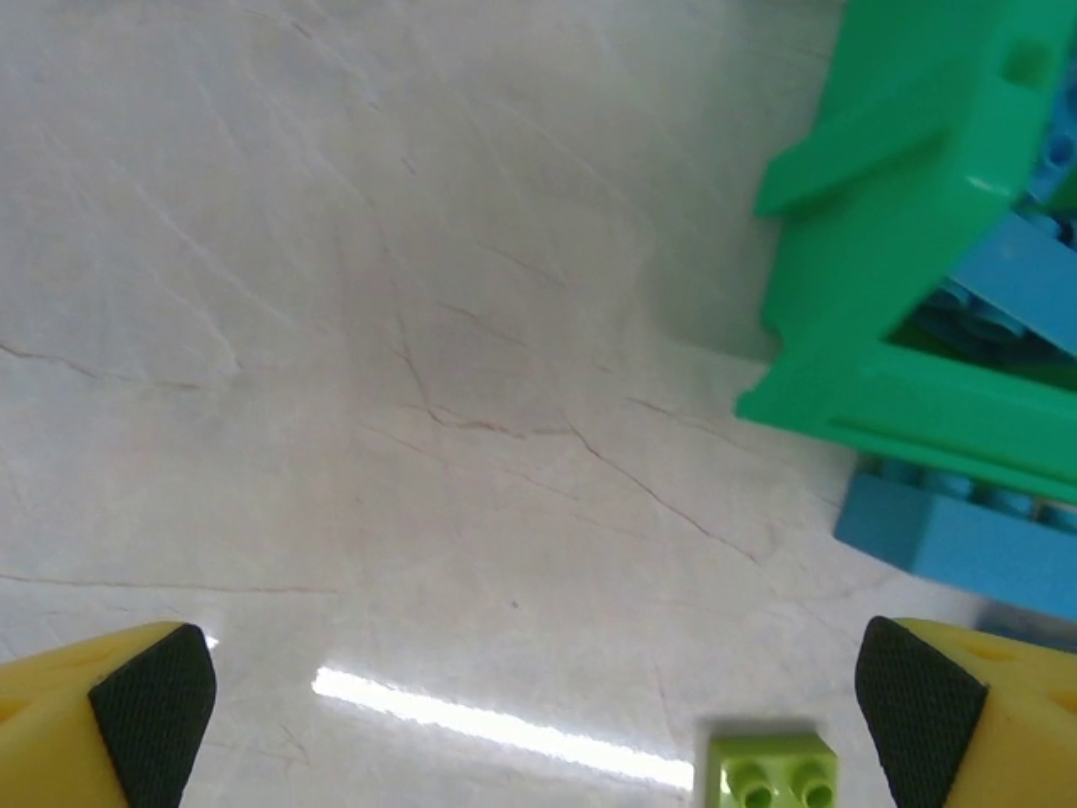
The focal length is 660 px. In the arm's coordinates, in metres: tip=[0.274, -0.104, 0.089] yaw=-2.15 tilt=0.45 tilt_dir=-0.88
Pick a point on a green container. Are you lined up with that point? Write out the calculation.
Green container: at (917, 155)
Going straight down, the gripper lands at: (491, 538)
Offset right in the image ≈ 0.065 m
Offset up in the image ≈ 0.075 m
Image right, in the arm's axes = (cos(yaw), sin(yaw)) = (cos(-2.15), sin(-2.15)) = (-0.547, -0.837)
Image up, in the arm's axes = (-sin(yaw), cos(yaw)) = (0.837, -0.547)
Move = offset right · image right + offset up · image up = 0.065 · (-0.547, -0.837) + 0.075 · (0.837, -0.547) = (0.027, -0.095) m
New position = tip + move = (0.274, -0.104) + (0.027, -0.095) = (0.301, -0.199) m
Length of the move = √(0.027² + (-0.095)²) = 0.099 m
Lined up (within 0.02 m)? 0.099 ≥ 0.02, so no
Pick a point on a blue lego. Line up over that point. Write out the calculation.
Blue lego: at (993, 542)
Going straight down, the gripper lands at: (491, 538)
Offset right in the image ≈ 0.110 m
Offset up in the image ≈ 0.002 m
Image right, in the arm's axes = (cos(yaw), sin(yaw)) = (cos(-2.15), sin(-2.15)) = (-0.547, -0.837)
Image up, in the arm's axes = (-sin(yaw), cos(yaw)) = (0.837, -0.547)
Move = offset right · image right + offset up · image up = 0.110 · (-0.547, -0.837) + 0.002 · (0.837, -0.547) = (-0.058, -0.093) m
New position = tip + move = (0.274, -0.104) + (-0.058, -0.093) = (0.216, -0.197) m
Length of the move = √((-0.058)² + (-0.093)²) = 0.110 m
Lined up to begin with (within 0.02 m)? 0.110 ≥ 0.02, so no
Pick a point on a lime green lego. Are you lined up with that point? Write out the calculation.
Lime green lego: at (768, 770)
Going straight down, the gripper lands at: (491, 538)
Offset right in the image ≈ 0.070 m
Offset up in the image ≈ -0.061 m
Image right, in the arm's axes = (cos(yaw), sin(yaw)) = (cos(-2.15), sin(-2.15)) = (-0.547, -0.837)
Image up, in the arm's axes = (-sin(yaw), cos(yaw)) = (0.837, -0.547)
Move = offset right · image right + offset up · image up = 0.070 · (-0.547, -0.837) + (-0.061) · (0.837, -0.547) = (-0.089, -0.025) m
New position = tip + move = (0.274, -0.104) + (-0.089, -0.025) = (0.185, -0.129) m
Length of the move = √((-0.089)² + (-0.025)²) = 0.092 m
Lined up (within 0.02 m)? 0.092 ≥ 0.02, so no
